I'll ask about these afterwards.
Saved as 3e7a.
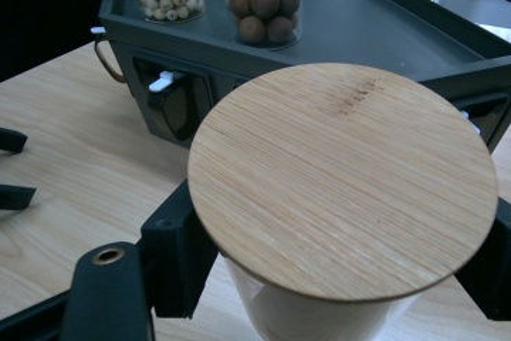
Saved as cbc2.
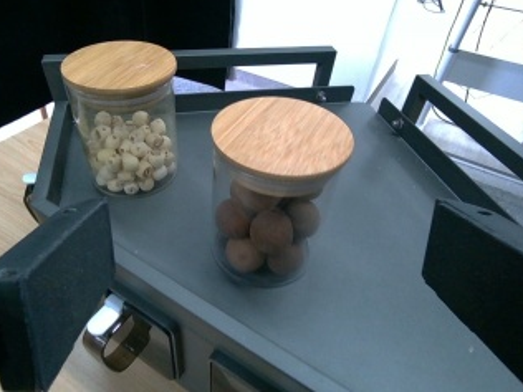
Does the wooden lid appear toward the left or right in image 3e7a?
Right

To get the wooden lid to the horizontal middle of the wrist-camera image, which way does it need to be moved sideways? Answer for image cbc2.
Right

